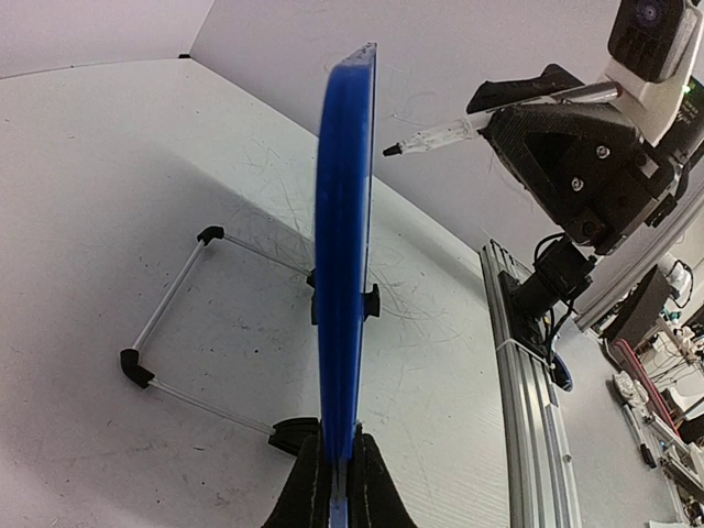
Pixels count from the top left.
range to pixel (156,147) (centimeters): 37.2
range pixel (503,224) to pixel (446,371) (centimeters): 43.7
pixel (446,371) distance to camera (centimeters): 36.7
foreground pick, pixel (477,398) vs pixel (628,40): pixel (628,40)
